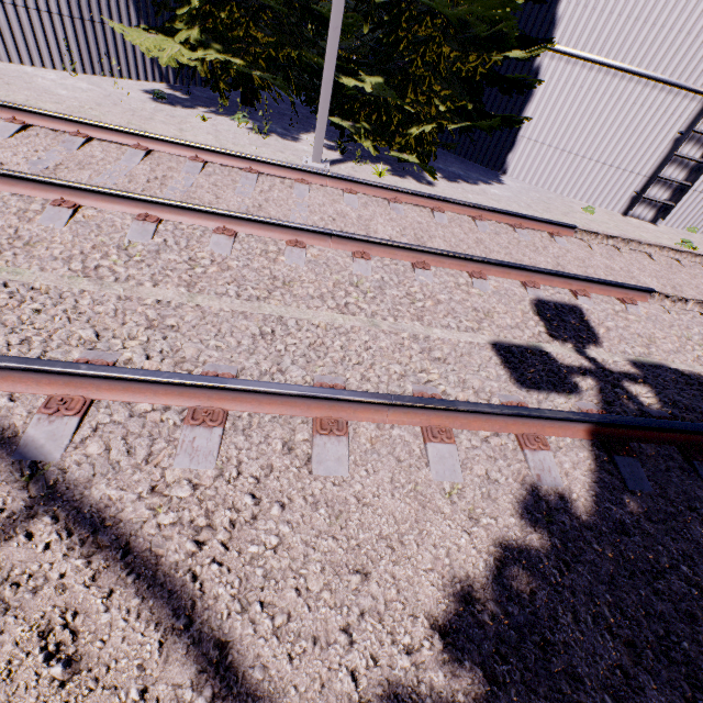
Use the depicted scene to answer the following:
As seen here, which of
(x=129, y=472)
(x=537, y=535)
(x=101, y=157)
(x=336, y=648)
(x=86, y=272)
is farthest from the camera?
(x=101, y=157)

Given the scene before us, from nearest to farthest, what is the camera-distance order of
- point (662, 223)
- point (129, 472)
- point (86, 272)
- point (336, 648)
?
1. point (336, 648)
2. point (129, 472)
3. point (86, 272)
4. point (662, 223)

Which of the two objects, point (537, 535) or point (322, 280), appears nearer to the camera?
point (537, 535)

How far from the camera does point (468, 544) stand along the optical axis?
6.68 feet

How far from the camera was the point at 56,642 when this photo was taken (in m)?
1.39

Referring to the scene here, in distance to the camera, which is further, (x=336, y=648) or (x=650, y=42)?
(x=650, y=42)

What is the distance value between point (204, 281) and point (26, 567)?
98.0 inches

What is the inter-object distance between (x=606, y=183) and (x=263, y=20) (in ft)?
30.4

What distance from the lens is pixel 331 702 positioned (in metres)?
1.44

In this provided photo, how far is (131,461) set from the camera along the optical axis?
1.95 meters

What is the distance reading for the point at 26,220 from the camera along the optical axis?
339cm

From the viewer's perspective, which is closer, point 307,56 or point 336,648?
point 336,648

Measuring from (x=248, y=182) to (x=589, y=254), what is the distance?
589cm

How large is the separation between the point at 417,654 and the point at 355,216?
488 cm

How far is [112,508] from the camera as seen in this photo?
69.8 inches

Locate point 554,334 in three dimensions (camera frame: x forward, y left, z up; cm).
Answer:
(414, -239, 20)

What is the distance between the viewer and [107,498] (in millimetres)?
1799

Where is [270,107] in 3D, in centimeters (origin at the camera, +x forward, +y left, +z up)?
(987, 227, 686)

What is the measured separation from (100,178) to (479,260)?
189 inches

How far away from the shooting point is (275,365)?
2.70 meters

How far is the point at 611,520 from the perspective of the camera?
93.1 inches

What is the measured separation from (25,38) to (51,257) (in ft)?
26.6

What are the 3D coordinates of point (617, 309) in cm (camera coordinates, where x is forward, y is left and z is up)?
(480, -364, 58)
